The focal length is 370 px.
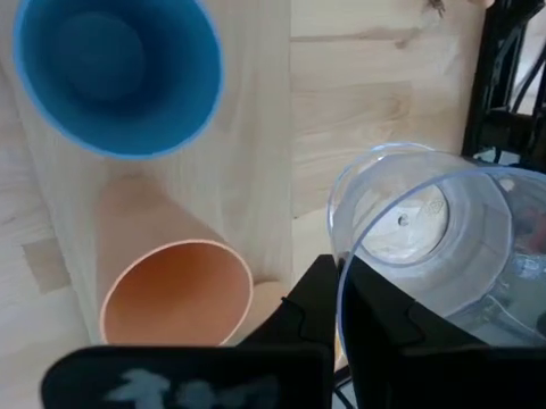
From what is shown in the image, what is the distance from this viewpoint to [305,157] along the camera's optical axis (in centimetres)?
40.2

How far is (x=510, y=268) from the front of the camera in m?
0.137

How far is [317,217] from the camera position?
442mm

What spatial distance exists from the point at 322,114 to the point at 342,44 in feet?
0.239

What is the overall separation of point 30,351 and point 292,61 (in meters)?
0.353

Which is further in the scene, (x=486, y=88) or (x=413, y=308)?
(x=486, y=88)

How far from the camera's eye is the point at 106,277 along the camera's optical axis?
17.4 cm

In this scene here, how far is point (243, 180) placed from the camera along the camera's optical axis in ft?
1.067

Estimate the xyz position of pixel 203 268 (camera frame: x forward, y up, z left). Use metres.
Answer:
(0.235, -0.040, 0.044)

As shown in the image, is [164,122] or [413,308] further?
[164,122]

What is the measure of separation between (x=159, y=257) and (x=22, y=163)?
129 millimetres

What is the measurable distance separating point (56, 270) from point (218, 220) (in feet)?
0.461

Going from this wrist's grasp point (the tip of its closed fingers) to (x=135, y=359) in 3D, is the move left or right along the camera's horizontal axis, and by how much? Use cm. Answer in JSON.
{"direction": "left", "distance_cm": 3.1}

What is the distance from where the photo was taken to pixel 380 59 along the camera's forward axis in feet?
1.331

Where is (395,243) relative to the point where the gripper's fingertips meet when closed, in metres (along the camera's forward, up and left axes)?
(0.056, 0.001, -0.038)

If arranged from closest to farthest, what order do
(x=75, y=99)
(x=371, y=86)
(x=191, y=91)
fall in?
(x=191, y=91), (x=75, y=99), (x=371, y=86)

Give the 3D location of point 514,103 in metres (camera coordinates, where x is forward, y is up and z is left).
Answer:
(0.536, 0.155, -0.371)

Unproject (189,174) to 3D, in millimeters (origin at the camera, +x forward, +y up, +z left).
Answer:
(298, 24, 66)

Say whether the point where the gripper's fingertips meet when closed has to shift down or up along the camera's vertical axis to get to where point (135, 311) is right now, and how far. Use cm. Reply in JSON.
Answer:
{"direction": "down", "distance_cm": 4.2}

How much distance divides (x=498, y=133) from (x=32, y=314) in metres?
0.577

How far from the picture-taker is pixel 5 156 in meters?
0.275

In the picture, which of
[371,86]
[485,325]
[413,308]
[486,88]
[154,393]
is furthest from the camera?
[486,88]

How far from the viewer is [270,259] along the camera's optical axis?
37.1 cm

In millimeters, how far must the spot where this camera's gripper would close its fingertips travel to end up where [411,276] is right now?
71

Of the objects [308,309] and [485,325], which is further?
[485,325]

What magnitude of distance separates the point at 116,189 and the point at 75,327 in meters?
0.157

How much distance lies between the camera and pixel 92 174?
265mm
